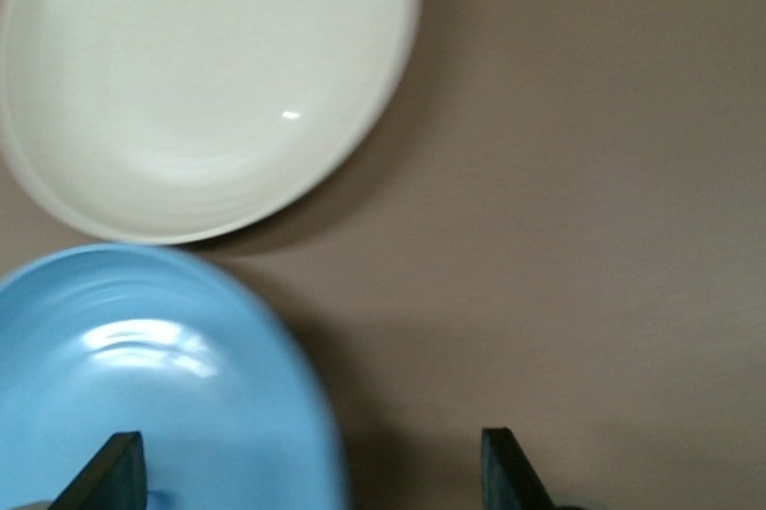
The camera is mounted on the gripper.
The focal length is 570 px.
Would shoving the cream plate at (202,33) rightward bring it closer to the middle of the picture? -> yes
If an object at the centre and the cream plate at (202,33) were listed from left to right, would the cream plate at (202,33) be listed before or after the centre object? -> before
